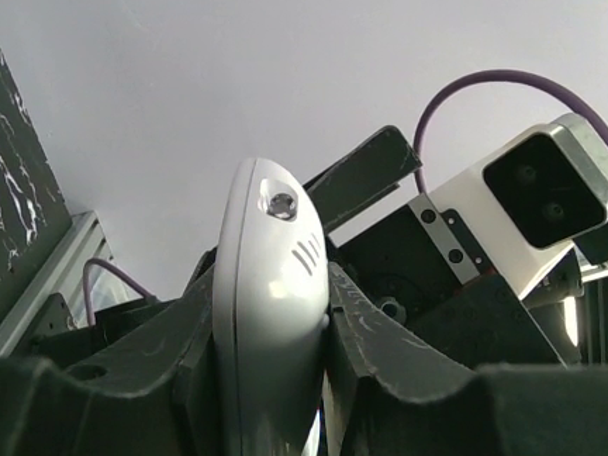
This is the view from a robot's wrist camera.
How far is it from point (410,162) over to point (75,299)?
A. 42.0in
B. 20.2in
B
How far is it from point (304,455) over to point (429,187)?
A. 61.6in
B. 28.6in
B
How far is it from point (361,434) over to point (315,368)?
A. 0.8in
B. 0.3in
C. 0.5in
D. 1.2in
D
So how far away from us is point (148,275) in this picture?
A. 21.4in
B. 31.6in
B
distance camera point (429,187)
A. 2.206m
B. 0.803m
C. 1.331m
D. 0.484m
B
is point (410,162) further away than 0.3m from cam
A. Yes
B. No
B
